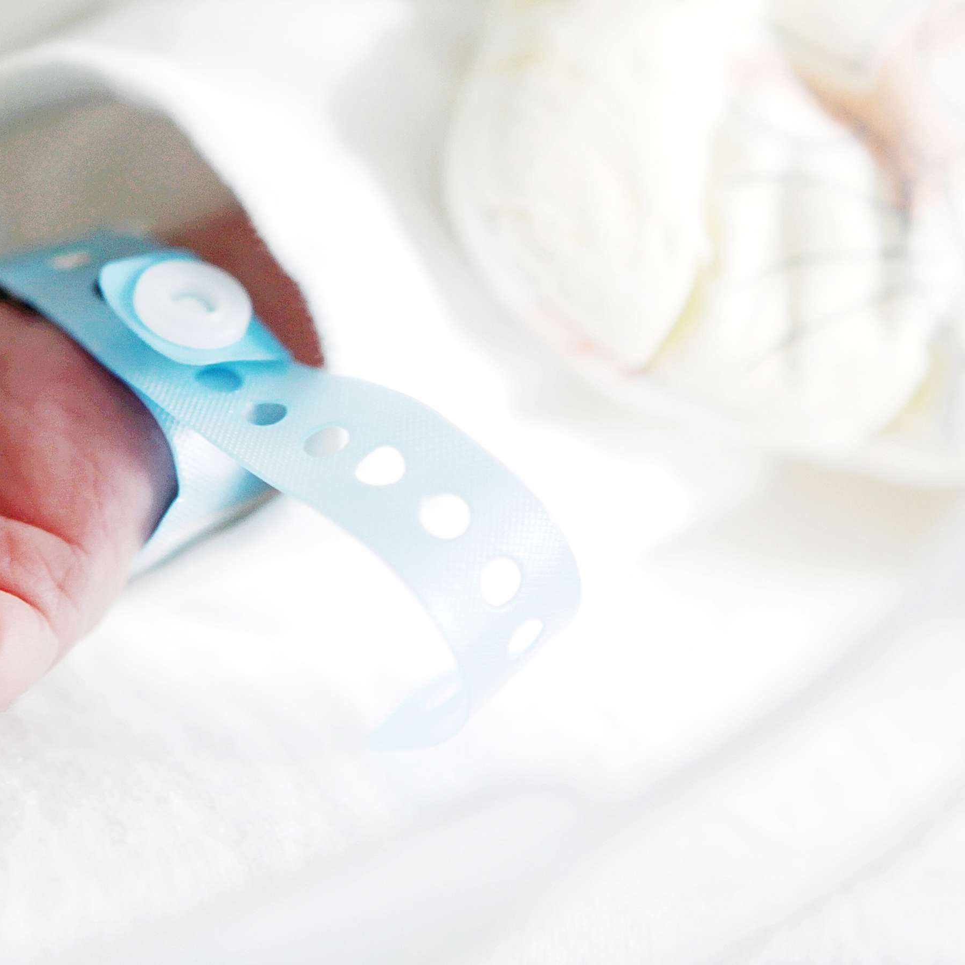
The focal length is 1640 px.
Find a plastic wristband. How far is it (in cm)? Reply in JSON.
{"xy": [311, 455], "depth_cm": 12.5}
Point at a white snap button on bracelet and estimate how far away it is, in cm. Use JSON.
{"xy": [192, 305], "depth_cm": 13.5}
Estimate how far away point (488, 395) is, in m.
0.151
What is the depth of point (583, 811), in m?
0.131
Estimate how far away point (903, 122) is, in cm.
15.1
